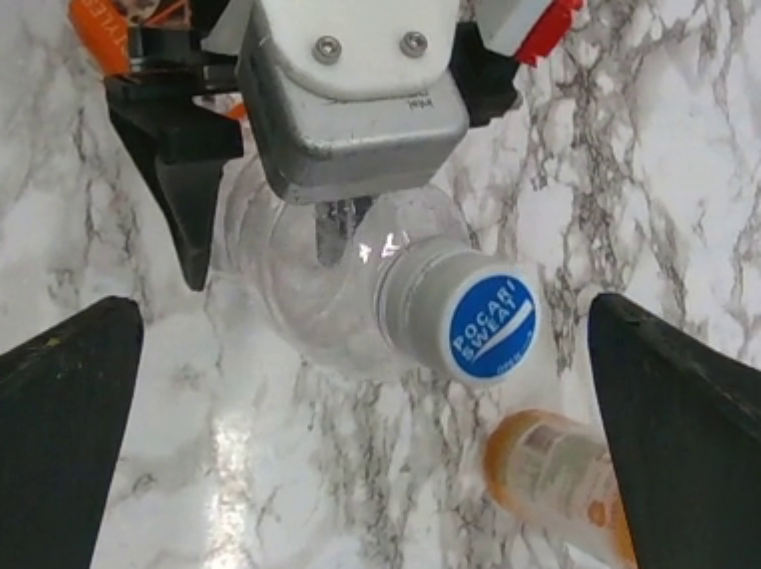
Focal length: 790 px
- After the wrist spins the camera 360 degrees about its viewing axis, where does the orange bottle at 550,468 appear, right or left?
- right
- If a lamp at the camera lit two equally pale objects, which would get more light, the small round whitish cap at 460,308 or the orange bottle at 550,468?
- the small round whitish cap
